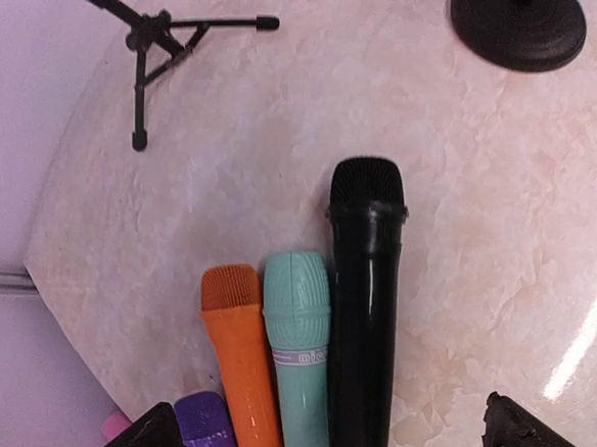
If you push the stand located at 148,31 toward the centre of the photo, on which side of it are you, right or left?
left
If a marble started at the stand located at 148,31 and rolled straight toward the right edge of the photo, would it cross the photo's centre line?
yes
